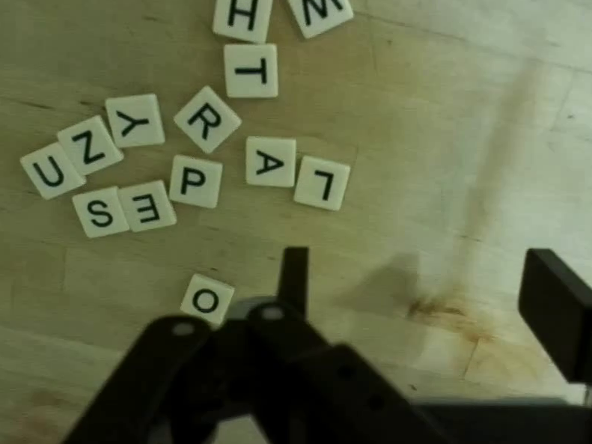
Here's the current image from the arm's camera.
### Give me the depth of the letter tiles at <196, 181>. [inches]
8.5 in.

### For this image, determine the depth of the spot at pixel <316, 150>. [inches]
8.3 in.

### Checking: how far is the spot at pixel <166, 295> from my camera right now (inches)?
9.4 in.

